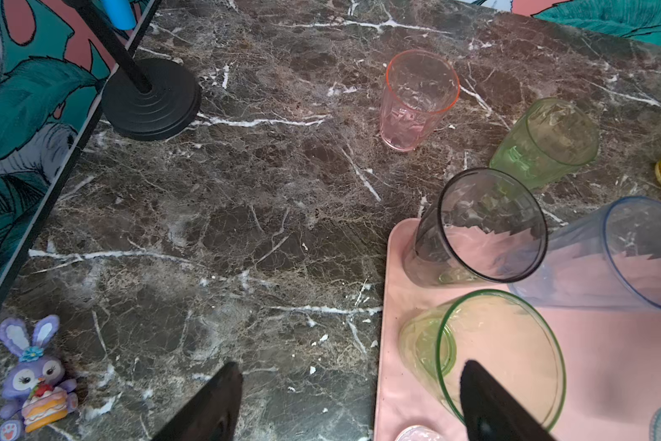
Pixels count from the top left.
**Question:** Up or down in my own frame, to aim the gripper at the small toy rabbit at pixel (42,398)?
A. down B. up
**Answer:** A

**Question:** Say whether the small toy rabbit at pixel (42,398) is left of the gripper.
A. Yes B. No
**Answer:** A

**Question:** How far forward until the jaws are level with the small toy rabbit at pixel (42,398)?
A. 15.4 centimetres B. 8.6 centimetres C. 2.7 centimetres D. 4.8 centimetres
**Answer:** B

